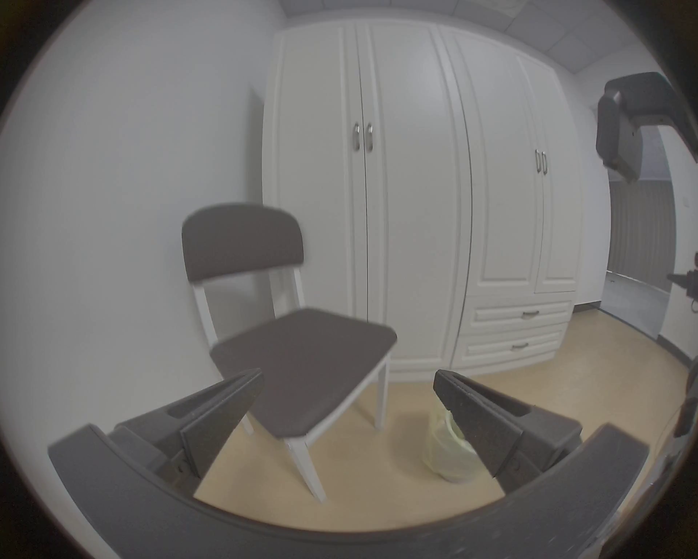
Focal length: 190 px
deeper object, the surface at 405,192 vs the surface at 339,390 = surface at 405,192
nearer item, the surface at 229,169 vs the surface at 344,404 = surface at 344,404
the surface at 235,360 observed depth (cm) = 37
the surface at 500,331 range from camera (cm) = 71
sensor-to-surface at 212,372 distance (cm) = 61
